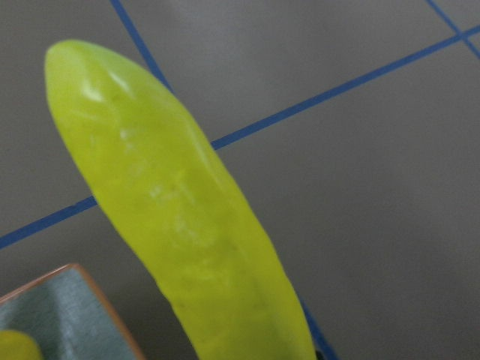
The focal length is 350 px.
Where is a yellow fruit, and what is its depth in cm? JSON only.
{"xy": [152, 170], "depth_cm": 13.6}
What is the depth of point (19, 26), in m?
0.380
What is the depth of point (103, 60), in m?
0.137
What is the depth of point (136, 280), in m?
0.311
